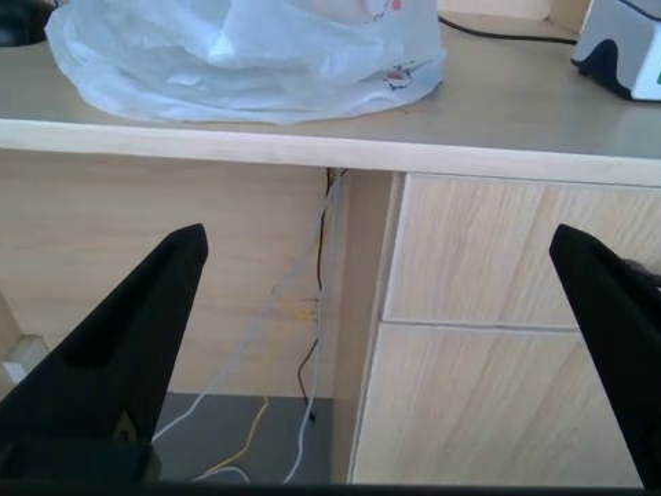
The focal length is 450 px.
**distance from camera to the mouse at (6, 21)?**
38.3 cm

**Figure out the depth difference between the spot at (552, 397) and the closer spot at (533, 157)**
13.3 cm

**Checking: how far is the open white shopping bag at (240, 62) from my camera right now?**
24.3 cm

